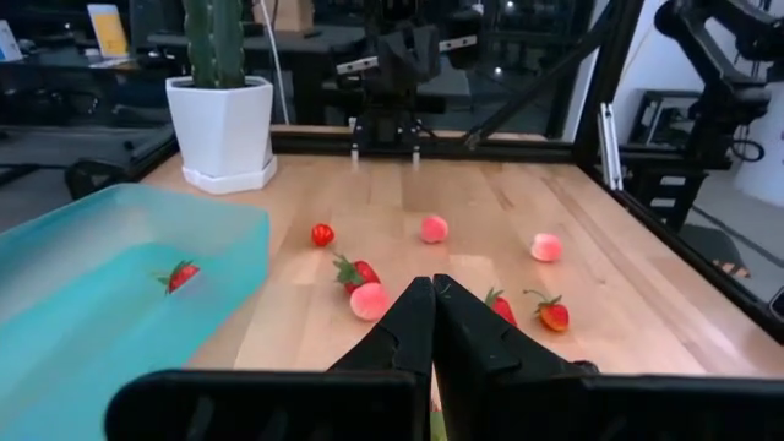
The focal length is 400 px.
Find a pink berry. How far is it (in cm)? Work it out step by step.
Position in the image: (369, 300)
Edge pixels: (353, 311), (386, 294)
Span in the image = √((386 − 353)² + (311 − 294)²) = 37 px
True span ≈ 3.2 cm
Distance = focal length × true span / span in the image = 400 × 3.2 / 37 = 34.6 cm
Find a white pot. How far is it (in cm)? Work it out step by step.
Position in the image: (218, 115)
Edge pixels: (219, 89), (225, 192)
Span in the image = √((225 − 219)² + (192 − 89)²) = 103 px
True span ≈ 14.0 cm
Distance = focal length × true span / span in the image = 400 × 14.0 / 103 = 54.4 cm
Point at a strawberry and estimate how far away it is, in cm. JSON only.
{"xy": [551, 311], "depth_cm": 35.3}
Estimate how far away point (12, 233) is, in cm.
32.7
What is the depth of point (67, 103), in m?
3.249
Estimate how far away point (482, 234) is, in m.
0.498
